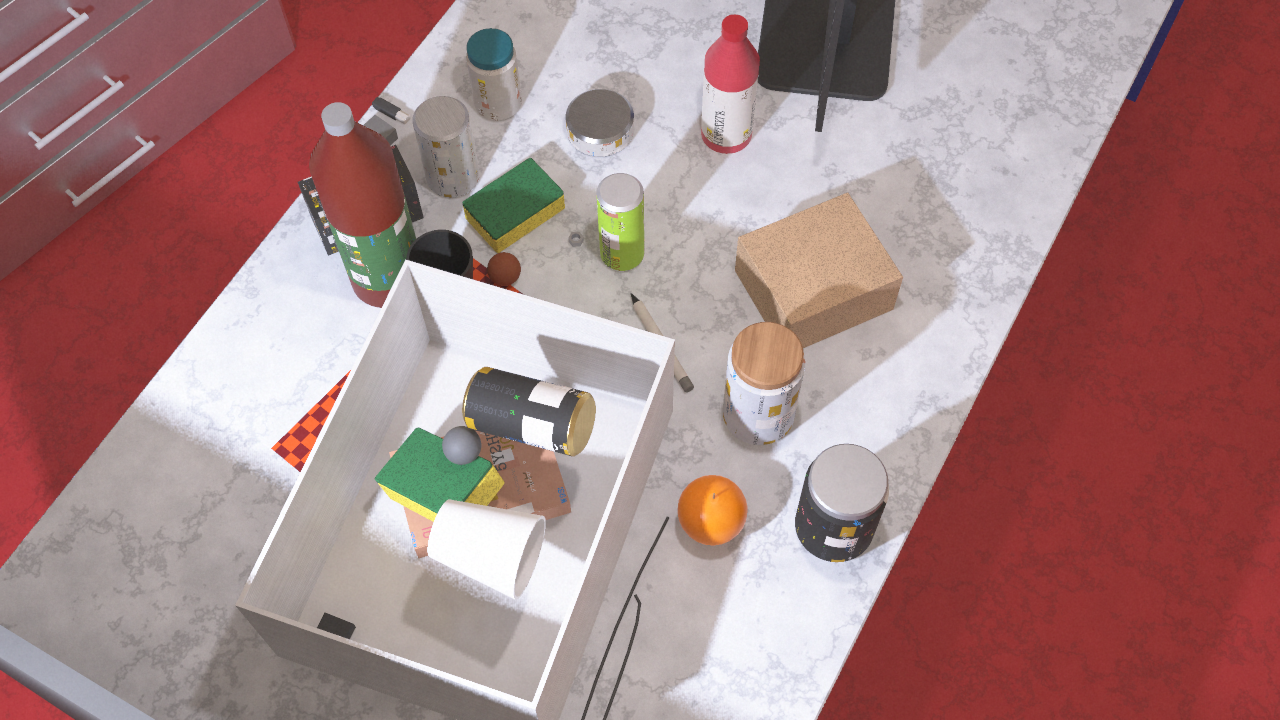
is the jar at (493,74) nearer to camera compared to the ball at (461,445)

no

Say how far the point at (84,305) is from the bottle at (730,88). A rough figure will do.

around 1.3 m

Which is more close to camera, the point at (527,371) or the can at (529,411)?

the can at (529,411)

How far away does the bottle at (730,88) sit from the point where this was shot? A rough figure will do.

around 1.7 m

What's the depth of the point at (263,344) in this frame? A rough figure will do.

around 1.6 m

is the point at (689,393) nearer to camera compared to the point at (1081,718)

yes

